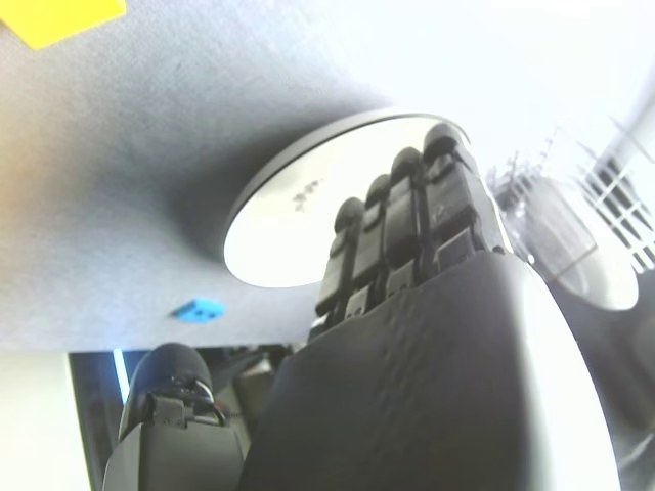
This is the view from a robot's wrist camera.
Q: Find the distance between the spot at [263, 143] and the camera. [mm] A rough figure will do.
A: 186 mm.
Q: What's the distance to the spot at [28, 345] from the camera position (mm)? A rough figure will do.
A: 251 mm.
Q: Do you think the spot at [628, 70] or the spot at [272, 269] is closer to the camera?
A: The spot at [272, 269].
